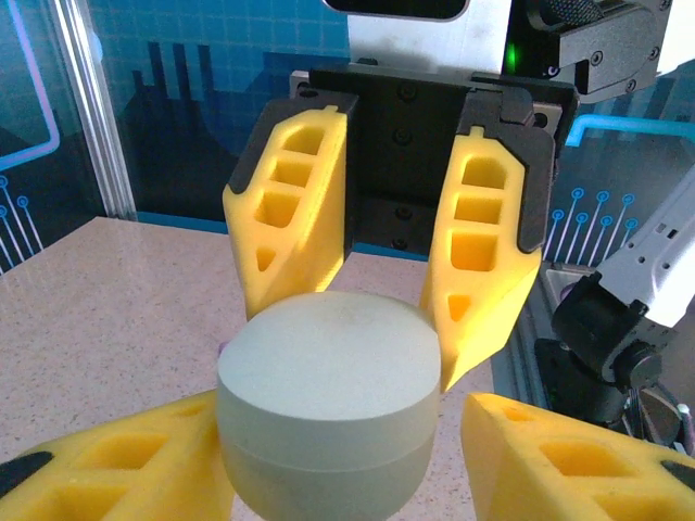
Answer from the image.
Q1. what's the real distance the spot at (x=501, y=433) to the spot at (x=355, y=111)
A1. ~9.8 cm

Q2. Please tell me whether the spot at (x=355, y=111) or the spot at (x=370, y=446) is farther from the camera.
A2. The spot at (x=355, y=111)

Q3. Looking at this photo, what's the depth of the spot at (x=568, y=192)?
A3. ~64.5 cm

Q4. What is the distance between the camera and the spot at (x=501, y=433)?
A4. ~6.6 cm

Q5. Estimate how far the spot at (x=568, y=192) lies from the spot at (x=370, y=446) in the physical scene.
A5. ~68.7 cm

